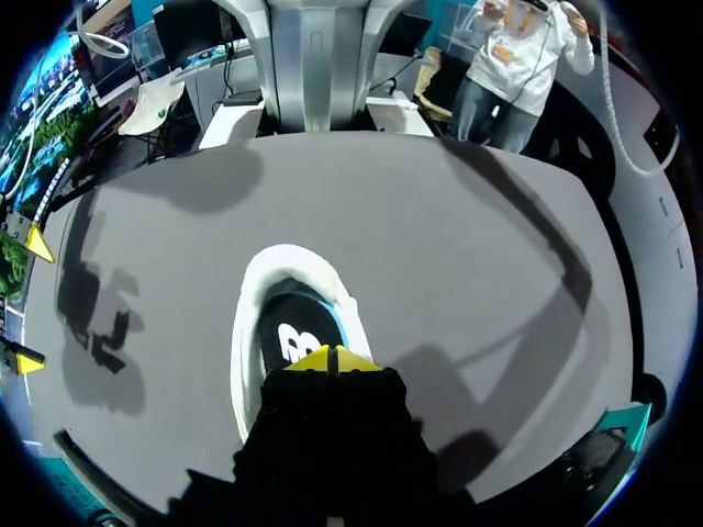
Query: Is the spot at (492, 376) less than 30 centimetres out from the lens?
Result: Yep.
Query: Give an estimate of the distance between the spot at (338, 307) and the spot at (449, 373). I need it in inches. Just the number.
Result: 6
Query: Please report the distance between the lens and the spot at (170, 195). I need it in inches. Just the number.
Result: 10
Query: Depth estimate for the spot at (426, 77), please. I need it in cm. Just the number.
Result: 121
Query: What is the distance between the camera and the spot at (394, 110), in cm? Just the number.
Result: 75
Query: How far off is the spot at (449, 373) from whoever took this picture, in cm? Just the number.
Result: 20
